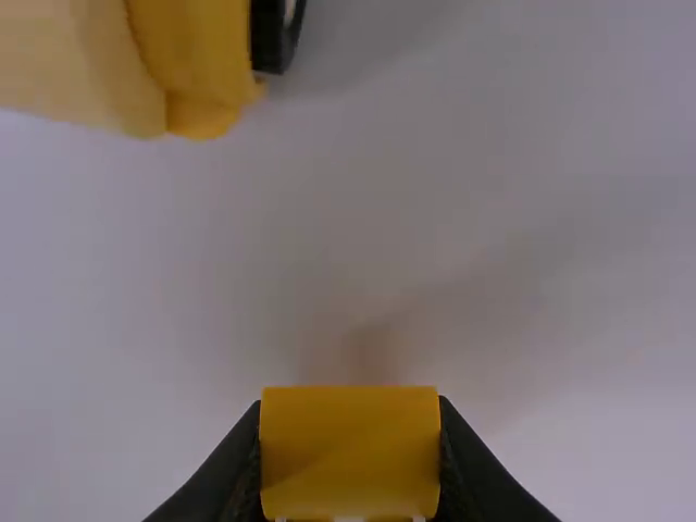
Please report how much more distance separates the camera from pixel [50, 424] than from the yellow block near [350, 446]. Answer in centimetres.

6 cm.

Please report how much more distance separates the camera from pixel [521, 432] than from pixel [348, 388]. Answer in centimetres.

5 cm.

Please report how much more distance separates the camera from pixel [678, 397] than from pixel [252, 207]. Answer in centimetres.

3 cm.

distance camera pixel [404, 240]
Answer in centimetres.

9 cm.

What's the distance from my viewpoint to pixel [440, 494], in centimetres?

8 cm.

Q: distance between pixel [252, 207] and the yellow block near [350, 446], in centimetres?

5 cm.

